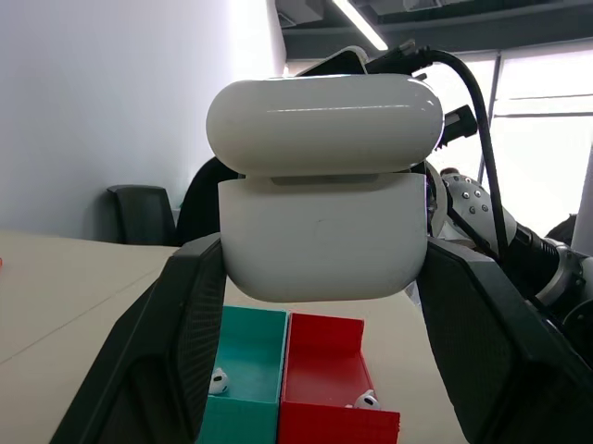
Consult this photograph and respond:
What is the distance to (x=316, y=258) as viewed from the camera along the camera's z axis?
0.283 feet

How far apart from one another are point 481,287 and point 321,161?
0.131ft

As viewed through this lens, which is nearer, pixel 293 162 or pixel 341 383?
pixel 293 162

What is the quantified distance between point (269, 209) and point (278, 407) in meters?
0.20

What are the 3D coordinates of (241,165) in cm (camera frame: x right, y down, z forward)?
(-1.2, -1.3, 7.9)

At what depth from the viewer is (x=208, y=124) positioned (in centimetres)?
7.7

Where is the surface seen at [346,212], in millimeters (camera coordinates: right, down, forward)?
(12, -3, 86)

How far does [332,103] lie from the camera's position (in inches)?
2.93

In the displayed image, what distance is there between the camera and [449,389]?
0.251 feet

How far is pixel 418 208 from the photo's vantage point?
0.09 meters

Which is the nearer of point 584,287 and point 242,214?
point 242,214

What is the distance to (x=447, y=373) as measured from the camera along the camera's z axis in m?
0.08

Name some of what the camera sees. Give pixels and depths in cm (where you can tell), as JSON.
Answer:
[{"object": "teal tray", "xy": [251, 365]}, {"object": "case", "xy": [322, 189], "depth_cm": 8.7}]

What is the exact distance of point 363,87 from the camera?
2.96 inches

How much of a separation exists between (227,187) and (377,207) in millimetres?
36

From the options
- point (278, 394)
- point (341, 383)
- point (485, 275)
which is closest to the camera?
point (485, 275)

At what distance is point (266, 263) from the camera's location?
86mm
